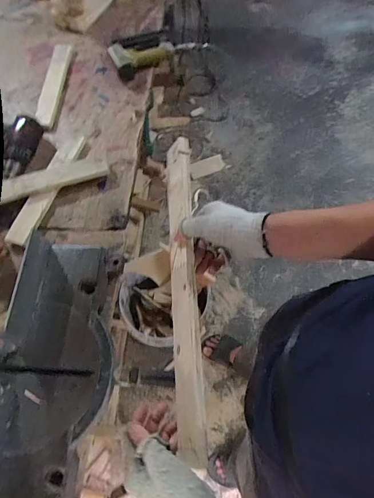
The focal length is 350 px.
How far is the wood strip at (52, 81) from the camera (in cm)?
91.3
